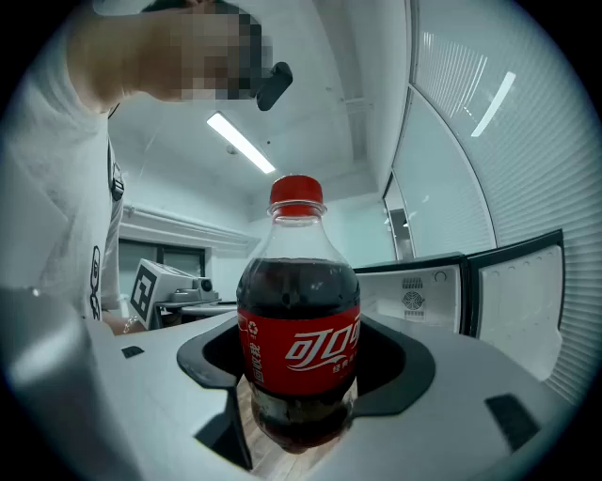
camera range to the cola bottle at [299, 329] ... 0.06 metres
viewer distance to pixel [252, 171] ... 2.74 metres
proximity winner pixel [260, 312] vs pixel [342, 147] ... pixel [260, 312]
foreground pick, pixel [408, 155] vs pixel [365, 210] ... pixel [408, 155]
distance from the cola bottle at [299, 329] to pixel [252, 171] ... 3.24 metres
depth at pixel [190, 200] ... 2.10 metres
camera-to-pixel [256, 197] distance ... 3.52 metres
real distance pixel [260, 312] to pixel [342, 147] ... 3.03 metres
